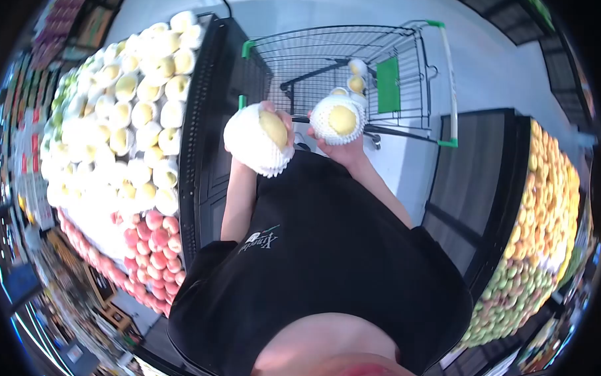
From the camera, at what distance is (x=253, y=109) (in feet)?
0.919

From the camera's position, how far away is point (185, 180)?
2.178 ft

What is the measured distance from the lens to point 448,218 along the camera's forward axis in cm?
125.6

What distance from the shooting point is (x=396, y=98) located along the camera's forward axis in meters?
0.774

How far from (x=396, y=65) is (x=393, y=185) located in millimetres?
1107

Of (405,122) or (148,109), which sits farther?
(405,122)

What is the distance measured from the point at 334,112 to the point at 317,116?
0.111 feet

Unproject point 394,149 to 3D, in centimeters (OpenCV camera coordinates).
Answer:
(77.3, -31.3, 152.6)

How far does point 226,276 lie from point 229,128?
0.207 metres

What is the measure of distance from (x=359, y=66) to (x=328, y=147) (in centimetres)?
82.1

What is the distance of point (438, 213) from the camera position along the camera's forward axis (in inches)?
54.23

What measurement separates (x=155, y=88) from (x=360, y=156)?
0.714m

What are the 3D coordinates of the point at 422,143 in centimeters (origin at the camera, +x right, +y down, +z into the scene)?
(104.4, -37.9, 148.8)

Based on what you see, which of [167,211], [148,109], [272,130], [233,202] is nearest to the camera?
[272,130]

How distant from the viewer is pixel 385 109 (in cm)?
85.9

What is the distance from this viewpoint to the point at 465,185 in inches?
43.25

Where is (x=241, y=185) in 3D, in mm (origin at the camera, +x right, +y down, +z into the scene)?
(-122, -4, 408)

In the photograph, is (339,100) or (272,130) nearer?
(272,130)

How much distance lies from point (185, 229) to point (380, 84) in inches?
43.44

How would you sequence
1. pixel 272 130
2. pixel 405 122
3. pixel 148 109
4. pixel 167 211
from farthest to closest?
1. pixel 405 122
2. pixel 167 211
3. pixel 148 109
4. pixel 272 130

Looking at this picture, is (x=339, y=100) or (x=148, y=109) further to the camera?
(x=148, y=109)

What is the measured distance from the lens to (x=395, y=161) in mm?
1553

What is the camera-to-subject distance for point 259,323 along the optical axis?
0.170 m
